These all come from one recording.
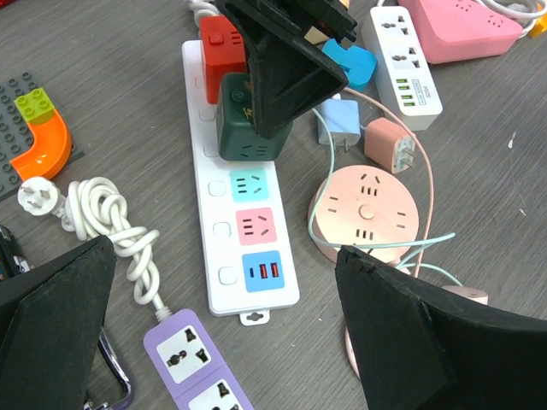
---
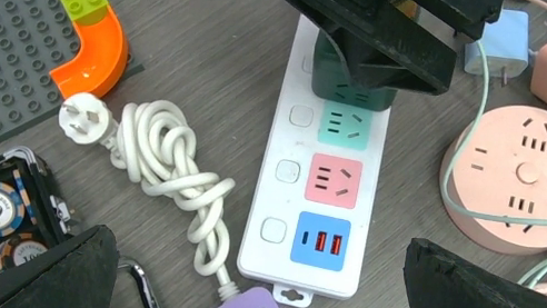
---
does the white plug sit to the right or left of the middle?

Left

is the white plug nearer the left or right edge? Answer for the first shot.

Left

